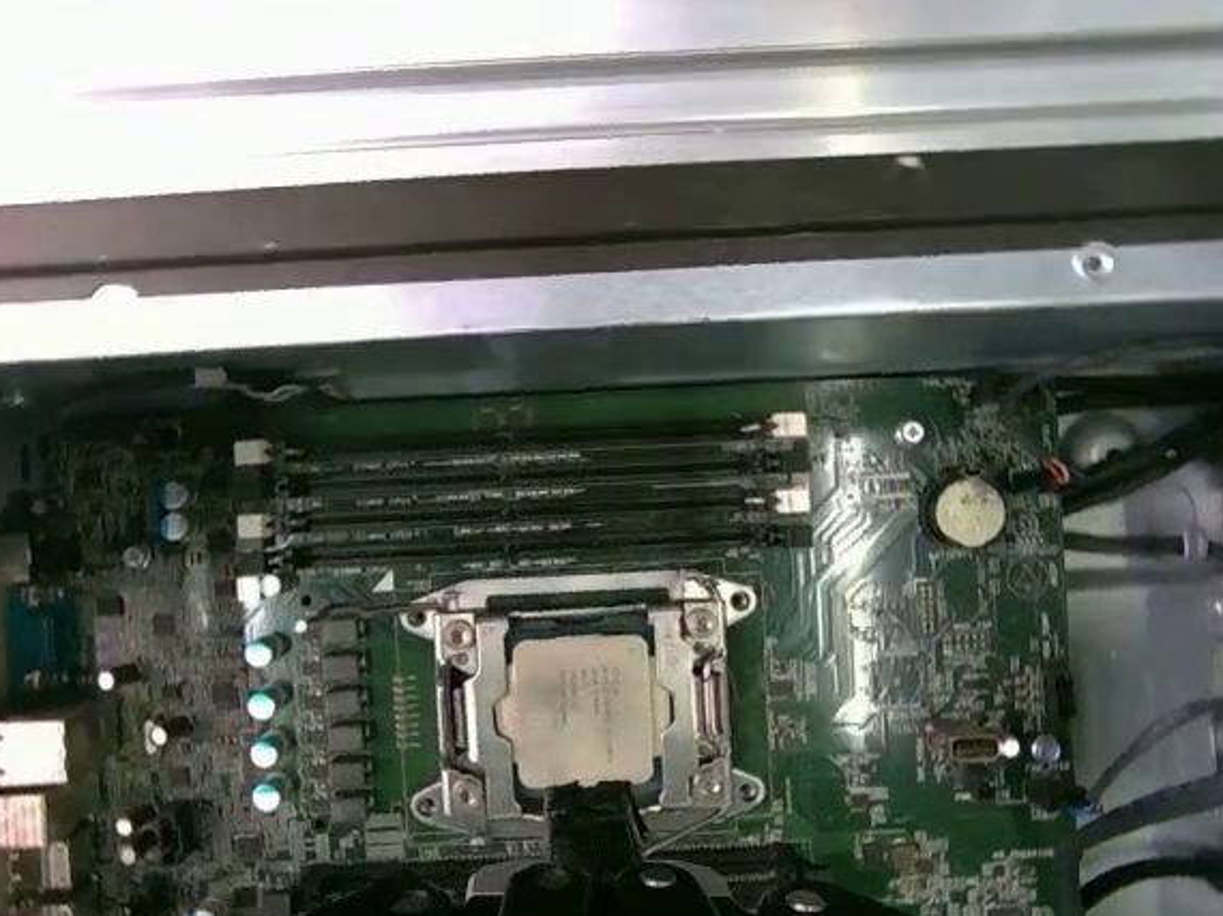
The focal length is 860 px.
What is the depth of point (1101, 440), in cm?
26.1
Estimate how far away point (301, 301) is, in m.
0.099
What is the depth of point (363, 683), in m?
0.248
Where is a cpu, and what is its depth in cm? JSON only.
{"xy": [584, 711], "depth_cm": 24.0}
